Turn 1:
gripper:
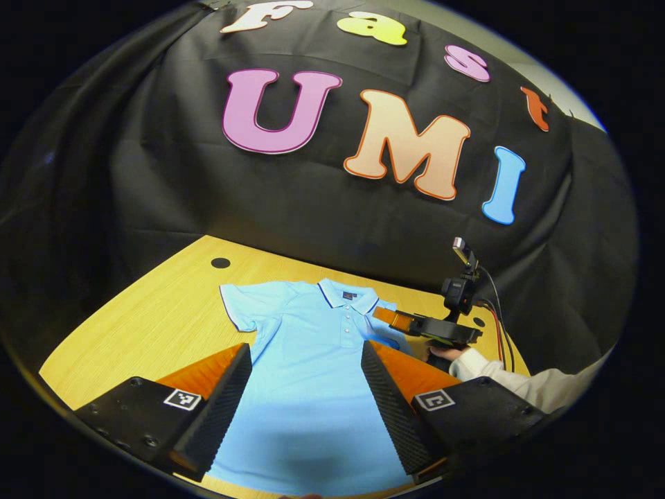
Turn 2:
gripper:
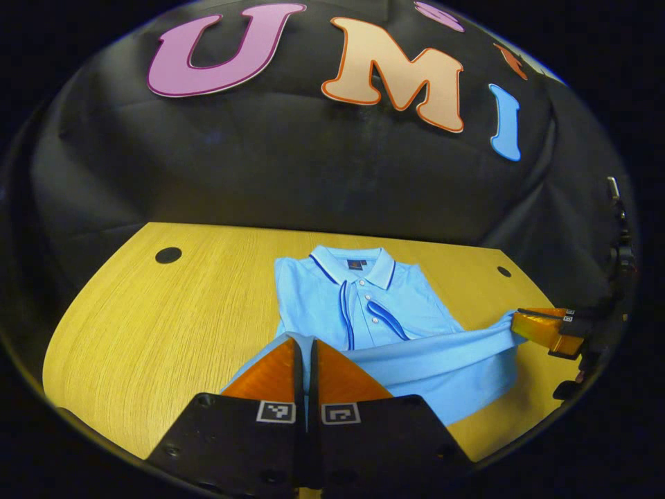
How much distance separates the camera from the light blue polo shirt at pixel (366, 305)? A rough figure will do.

approx. 31 cm

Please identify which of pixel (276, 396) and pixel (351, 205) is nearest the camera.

pixel (276, 396)

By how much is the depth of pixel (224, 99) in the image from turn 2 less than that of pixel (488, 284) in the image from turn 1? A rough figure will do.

36 cm

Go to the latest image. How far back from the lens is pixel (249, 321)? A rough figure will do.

approx. 25 cm

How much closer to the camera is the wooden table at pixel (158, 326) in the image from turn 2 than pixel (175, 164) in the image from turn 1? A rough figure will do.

32 cm

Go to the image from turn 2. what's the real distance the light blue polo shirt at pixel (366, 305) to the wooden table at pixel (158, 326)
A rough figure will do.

approx. 29 cm

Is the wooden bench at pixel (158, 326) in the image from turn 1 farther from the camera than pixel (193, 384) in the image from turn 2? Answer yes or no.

yes

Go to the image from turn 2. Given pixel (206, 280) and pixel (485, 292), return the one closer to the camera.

pixel (206, 280)

